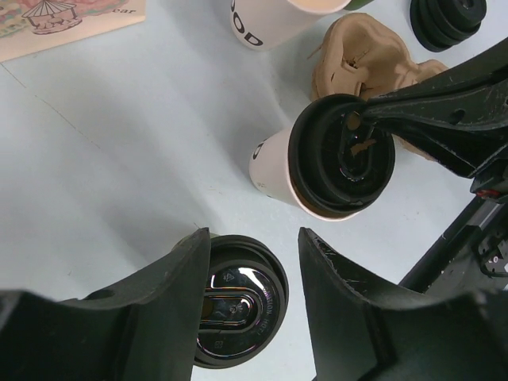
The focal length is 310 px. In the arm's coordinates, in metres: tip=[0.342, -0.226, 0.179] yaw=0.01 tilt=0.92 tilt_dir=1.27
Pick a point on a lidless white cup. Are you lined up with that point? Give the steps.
Lidless white cup: pixel (263, 24)
Going straight down, the gripper lands at: (192, 208)
Gap right in the picture ≈ 0.053 m
Gap up in the picture ≈ 0.159 m
Picture right, in the arm's axes = (cos(yaw), sin(yaw)) = (cos(0.01), sin(0.01)) = (1.000, 0.010)
Picture up, in the arm's axes = (-sin(yaw), cos(yaw)) = (-0.010, 1.000)
Move = gap right * picture right + gap up * picture up = 0.053 * (1.000, 0.010) + 0.159 * (-0.010, 1.000) = (0.051, 0.160) m
New position = tip + move = (0.342, -0.226) + (0.051, 0.160) = (0.393, -0.066) m
Distance to move = sqrt(0.051^2 + 0.160^2) = 0.168 m
Lined up (within 0.02 m)? 0.168 >= 0.02, so no
